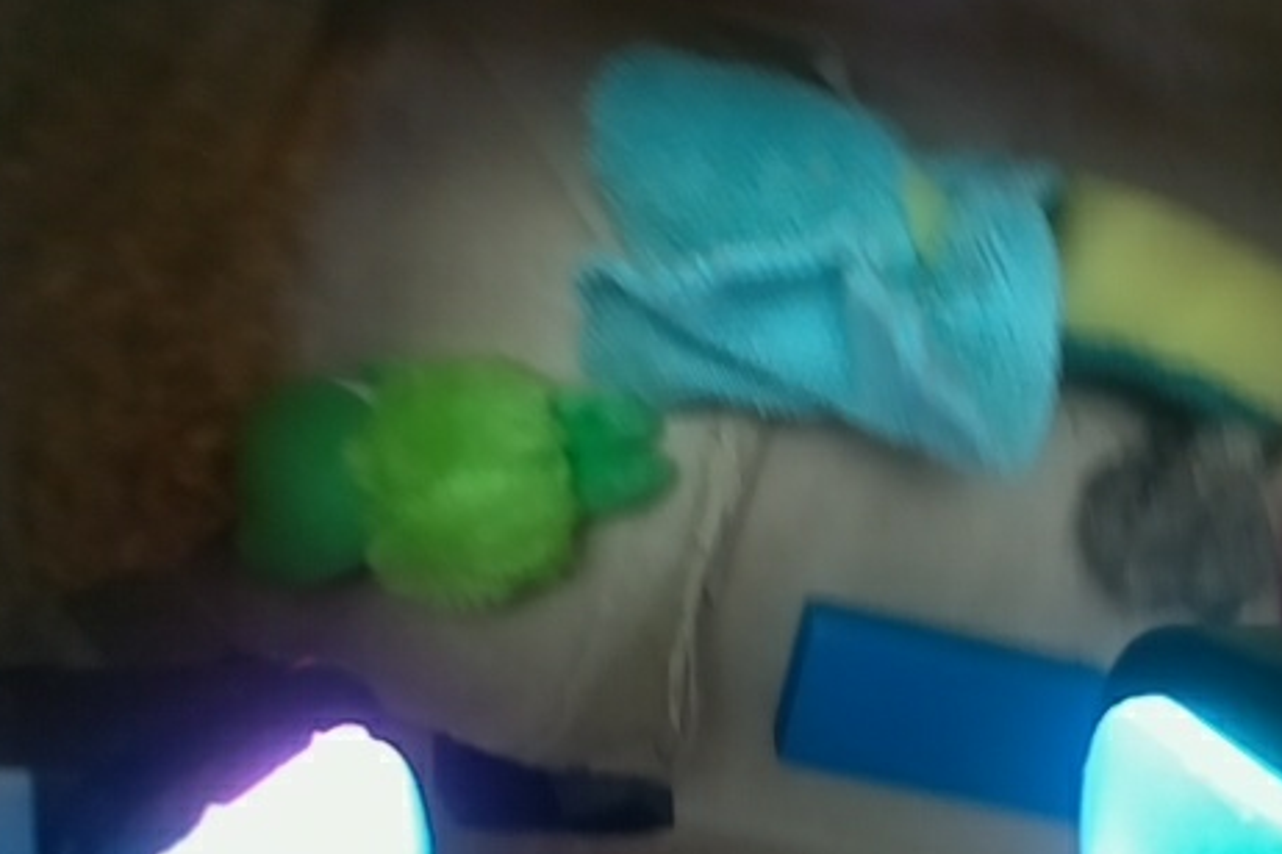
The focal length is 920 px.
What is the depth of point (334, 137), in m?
0.188
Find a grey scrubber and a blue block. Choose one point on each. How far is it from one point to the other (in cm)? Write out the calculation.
Grey scrubber: pixel (1180, 519), depth ~ 16.7 cm
Blue block: pixel (939, 713), depth ~ 17.9 cm
Offset across the image ~ 5.8 cm
Depth offset = 17.9 - 16.7 = 1.2 cm
Straight-line distance = sqrt(offset across the image**2 + depth offset**2) = sqrt(5.8**2 + 1.2**2) = 5.9 cm
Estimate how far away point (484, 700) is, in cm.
18.5
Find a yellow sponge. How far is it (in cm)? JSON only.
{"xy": [1197, 309], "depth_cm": 15.3}
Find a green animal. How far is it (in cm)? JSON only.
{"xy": [453, 478], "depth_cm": 15.9}
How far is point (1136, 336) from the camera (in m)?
0.152
